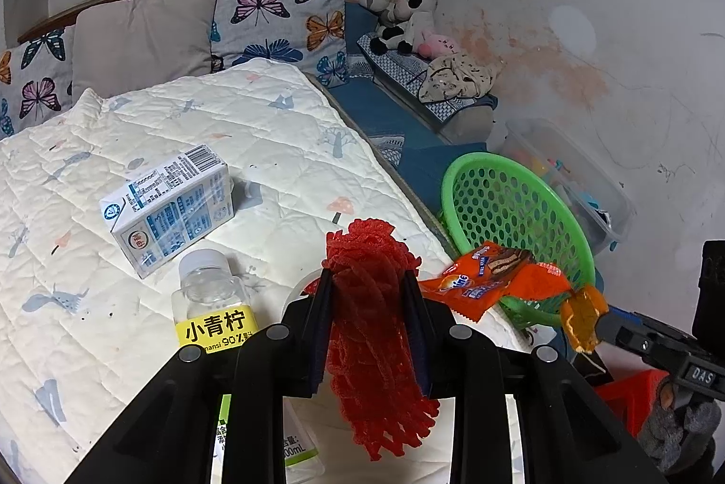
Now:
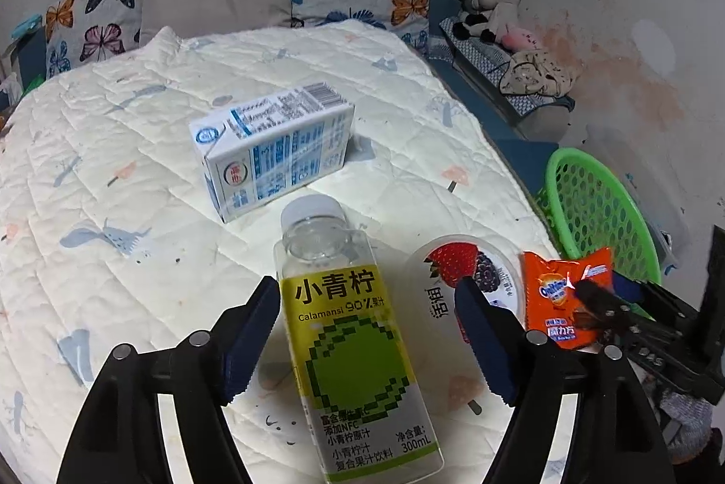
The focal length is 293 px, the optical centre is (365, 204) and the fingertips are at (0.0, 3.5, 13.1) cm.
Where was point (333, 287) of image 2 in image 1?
[212, 327]
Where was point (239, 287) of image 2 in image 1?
[158, 331]
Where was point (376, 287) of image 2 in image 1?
[246, 324]
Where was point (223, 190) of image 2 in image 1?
[132, 254]
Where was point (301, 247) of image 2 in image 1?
[200, 293]
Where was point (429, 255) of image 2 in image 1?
[305, 288]
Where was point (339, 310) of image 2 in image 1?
[218, 345]
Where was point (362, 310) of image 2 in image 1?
[235, 343]
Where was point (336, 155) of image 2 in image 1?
[223, 208]
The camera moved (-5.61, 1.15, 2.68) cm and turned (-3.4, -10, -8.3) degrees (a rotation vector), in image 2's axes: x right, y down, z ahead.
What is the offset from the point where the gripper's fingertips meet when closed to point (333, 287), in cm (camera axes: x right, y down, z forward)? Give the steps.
Match in image 1: (212, 327)
Lens distortion: too large to triangulate
Depth ~ 13.3 cm
Right of the camera = (x - centre x) * depth / focal length = (333 - 365) * 13.3 / 293 = -1.5 cm
Down from the camera = (y - centre y) * depth / focal length = (287 - 204) * 13.3 / 293 = 3.8 cm
From the fingertips = (right, down, depth) - fingertips = (-1.5, 3.8, 13.3) - (0.0, 3.5, 13.1) = (-1.5, 0.3, 0.2) cm
Is that point where the fingertips would close? yes
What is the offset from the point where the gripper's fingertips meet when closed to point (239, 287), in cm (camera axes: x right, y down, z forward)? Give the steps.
Match in image 1: (158, 331)
Lens distortion: too large to triangulate
Depth ~ 16.5 cm
Right of the camera ~ -7.8 cm
Down from the camera ~ 5.2 cm
From the fingertips = (right, down, depth) - fingertips = (-7.8, 5.2, 16.5) - (0.0, 3.5, 13.1) = (-7.8, 1.7, 3.4) cm
Is that point where the fingertips would close? no
